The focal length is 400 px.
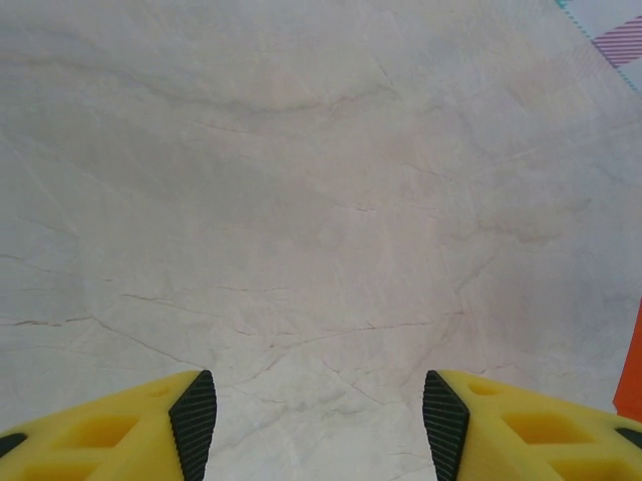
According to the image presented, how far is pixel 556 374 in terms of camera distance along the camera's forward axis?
389 millimetres

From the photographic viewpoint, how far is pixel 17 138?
16.8 cm

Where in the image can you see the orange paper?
[632, 366]

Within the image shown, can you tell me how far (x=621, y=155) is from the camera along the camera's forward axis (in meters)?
0.562

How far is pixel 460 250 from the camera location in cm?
32.7

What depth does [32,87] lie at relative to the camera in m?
0.173

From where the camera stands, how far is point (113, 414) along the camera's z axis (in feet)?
0.226

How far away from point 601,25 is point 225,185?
2.068 feet

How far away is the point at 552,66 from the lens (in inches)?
18.54

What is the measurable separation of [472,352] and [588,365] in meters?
0.208

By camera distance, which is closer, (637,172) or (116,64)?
(116,64)

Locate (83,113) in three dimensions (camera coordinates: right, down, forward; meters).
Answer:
(-0.109, -0.060, 0.183)

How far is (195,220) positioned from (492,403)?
170mm

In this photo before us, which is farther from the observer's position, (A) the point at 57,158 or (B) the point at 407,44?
(B) the point at 407,44

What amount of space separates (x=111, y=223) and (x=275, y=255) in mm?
87

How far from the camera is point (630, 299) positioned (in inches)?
20.32

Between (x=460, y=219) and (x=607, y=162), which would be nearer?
(x=460, y=219)

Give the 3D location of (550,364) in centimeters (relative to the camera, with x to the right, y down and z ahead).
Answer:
(23.2, 12.1, 38.5)
